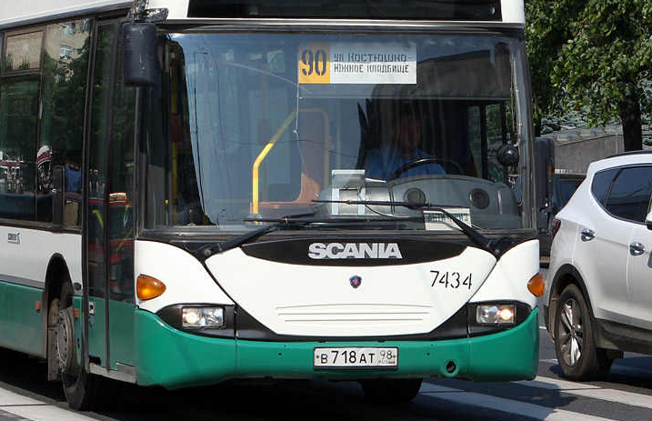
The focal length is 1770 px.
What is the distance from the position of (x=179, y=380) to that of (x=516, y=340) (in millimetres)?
1894

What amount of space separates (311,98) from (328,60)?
260mm

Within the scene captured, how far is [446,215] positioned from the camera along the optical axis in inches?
381

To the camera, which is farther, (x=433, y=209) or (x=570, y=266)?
(x=570, y=266)

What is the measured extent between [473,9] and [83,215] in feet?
8.34

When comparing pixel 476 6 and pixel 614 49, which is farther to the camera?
pixel 614 49

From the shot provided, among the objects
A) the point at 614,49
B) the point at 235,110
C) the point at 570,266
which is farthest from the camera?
the point at 614,49

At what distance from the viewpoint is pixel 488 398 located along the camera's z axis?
11.5 metres

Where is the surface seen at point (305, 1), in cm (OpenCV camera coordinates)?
(-11, -114, 966)

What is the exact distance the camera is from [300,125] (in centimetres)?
939

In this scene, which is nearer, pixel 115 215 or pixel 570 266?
pixel 115 215

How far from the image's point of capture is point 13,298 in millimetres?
11608

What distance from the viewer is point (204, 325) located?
30.4 feet

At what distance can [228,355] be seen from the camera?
30.3 ft

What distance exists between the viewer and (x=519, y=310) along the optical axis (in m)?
9.82

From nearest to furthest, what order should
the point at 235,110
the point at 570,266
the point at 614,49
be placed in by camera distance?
1. the point at 235,110
2. the point at 570,266
3. the point at 614,49

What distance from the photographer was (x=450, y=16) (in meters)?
9.92

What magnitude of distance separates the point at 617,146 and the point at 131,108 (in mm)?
39789

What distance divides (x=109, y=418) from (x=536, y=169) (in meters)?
2.86

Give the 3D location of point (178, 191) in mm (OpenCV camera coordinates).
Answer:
(-775, -100, 9295)

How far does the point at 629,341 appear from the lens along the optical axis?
40.0 ft

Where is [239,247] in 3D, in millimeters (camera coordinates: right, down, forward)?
(-452, 195, 9256)

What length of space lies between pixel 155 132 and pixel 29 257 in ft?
7.55
